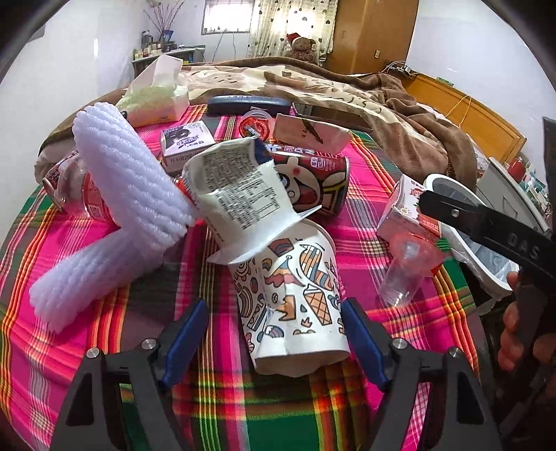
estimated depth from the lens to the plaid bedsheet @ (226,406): 9 cm
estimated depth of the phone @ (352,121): 35 cm
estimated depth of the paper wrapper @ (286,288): 10 cm
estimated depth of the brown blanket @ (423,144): 59 cm
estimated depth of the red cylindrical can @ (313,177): 14 cm
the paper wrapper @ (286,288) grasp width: 5 cm
